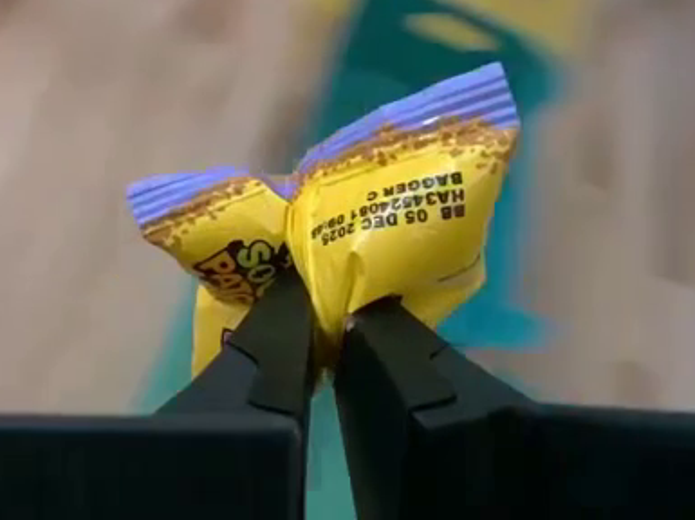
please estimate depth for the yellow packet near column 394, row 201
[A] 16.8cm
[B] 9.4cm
B
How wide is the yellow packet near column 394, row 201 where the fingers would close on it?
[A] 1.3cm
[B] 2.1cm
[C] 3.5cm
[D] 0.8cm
C
